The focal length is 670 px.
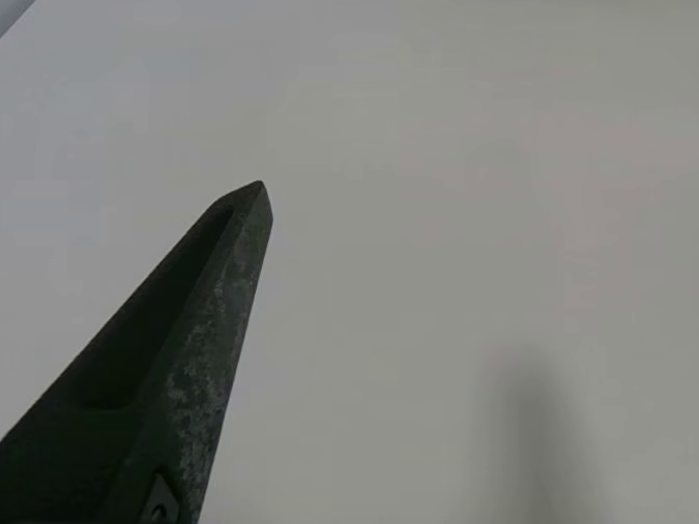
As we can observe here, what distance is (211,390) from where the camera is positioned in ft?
0.323

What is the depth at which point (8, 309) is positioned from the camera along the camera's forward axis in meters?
0.246

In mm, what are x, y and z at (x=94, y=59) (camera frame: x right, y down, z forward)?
(-126, -102, 356)

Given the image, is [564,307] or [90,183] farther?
[90,183]

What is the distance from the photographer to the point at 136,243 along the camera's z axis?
0.846ft

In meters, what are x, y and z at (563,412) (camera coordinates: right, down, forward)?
(0.061, 0.043, 0.184)

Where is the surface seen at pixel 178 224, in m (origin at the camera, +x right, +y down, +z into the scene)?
(-0.062, -0.014, 0.261)

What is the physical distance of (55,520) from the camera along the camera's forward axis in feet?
0.223

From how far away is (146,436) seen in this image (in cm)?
7.8

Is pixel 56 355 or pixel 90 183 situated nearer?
pixel 56 355

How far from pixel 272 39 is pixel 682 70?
20.3 cm

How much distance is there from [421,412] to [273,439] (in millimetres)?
42

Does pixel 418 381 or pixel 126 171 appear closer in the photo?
pixel 418 381

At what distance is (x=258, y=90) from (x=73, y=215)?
0.318 feet

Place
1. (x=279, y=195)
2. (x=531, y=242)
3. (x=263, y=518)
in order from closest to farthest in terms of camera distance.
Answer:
(x=263, y=518) < (x=531, y=242) < (x=279, y=195)

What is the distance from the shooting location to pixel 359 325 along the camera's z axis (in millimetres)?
216

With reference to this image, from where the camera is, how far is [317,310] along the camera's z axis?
0.224m

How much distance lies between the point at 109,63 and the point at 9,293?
14.8 cm

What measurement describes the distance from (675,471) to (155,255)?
0.185m

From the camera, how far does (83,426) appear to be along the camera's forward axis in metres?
0.078

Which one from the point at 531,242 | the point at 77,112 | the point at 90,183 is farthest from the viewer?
the point at 77,112

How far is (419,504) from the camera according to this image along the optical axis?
175 millimetres

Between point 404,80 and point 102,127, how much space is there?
0.135 metres
